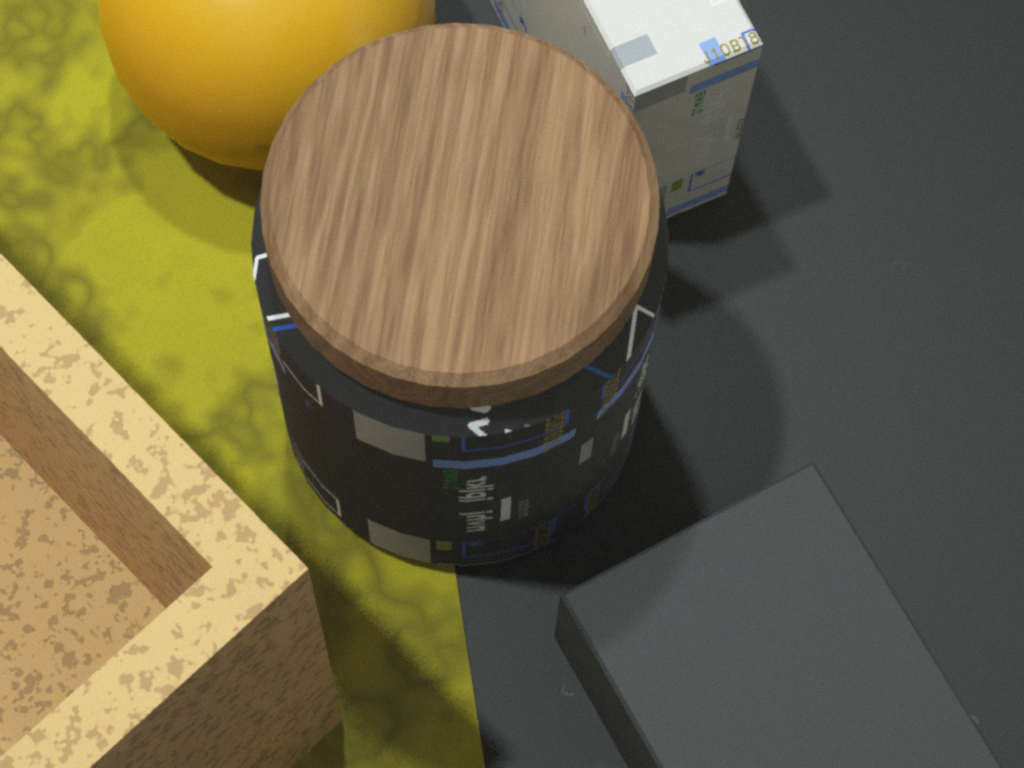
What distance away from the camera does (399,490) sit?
0.47 metres

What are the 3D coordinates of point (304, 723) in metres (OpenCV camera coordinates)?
(-0.043, 0.070, 0.486)

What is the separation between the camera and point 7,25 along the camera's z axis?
0.57 m

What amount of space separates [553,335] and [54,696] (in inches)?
6.16

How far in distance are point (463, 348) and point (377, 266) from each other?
0.02 metres

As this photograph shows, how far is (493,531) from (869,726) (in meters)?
0.09

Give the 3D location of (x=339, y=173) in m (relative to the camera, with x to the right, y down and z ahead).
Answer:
(-0.031, -0.038, 0.433)

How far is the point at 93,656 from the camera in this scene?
51.3 cm

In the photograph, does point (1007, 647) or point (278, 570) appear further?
point (1007, 647)

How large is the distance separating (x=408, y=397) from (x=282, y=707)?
0.238ft

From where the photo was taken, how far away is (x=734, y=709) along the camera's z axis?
18.81 inches

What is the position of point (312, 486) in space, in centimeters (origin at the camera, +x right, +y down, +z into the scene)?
(-4.4, 2.3, 52.1)

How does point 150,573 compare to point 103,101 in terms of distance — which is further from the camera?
point 103,101

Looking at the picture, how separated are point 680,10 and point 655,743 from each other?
15.0cm

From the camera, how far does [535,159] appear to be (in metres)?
0.43

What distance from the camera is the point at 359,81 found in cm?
43.9

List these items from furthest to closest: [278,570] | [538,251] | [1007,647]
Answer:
[1007,647] → [538,251] → [278,570]

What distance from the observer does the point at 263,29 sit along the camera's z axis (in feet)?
1.63

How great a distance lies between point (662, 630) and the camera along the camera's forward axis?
483 millimetres

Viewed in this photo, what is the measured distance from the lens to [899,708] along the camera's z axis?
18.83 inches

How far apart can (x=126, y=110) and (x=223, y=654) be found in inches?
7.91

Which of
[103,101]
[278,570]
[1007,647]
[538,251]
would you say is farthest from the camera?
[103,101]
